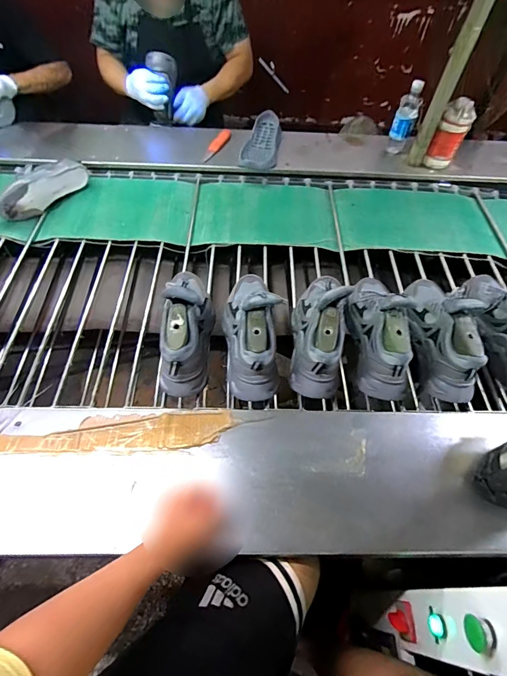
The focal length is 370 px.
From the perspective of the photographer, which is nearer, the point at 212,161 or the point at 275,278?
the point at 212,161

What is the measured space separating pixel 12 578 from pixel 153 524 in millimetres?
953

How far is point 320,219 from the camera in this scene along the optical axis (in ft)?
3.548

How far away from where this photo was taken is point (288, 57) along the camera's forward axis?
207.5cm

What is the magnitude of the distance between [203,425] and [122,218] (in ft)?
2.227

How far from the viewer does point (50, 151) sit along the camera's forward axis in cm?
128.2

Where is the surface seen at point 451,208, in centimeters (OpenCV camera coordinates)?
(60.8, -39.5, 113.0)

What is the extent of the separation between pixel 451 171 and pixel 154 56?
1.031 meters

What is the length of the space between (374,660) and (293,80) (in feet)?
8.439

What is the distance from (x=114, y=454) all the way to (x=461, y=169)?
1317 millimetres

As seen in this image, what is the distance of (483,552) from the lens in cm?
59.7

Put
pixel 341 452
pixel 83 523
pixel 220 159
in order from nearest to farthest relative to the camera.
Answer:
1. pixel 83 523
2. pixel 341 452
3. pixel 220 159

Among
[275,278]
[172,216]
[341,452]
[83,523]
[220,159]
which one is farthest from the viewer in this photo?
[275,278]

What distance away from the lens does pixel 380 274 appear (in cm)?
99.9

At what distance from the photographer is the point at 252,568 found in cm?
58.0

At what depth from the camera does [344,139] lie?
1249 millimetres

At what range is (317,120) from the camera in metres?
2.338

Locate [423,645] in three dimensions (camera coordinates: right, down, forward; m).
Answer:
(0.290, 0.523, 0.628)

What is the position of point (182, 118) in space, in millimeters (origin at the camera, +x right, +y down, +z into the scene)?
(-249, -775, 1304)

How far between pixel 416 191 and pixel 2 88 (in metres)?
1.327

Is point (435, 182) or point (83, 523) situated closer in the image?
point (83, 523)

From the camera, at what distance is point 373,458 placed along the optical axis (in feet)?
2.174

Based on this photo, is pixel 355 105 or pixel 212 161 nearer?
pixel 212 161
